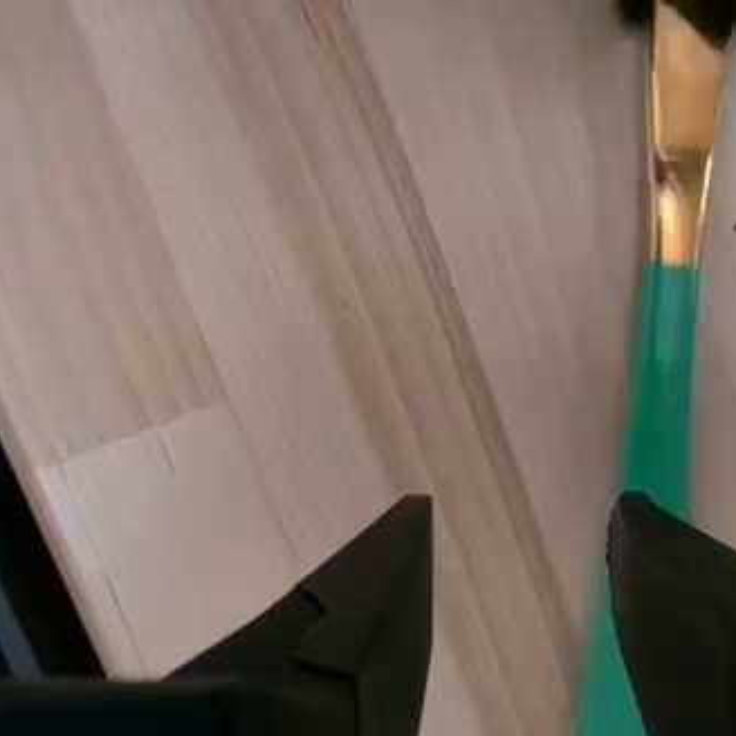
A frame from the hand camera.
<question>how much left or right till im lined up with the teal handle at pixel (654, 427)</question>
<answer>2.4 cm to the right</answer>
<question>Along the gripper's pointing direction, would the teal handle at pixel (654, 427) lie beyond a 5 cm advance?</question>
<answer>No</answer>
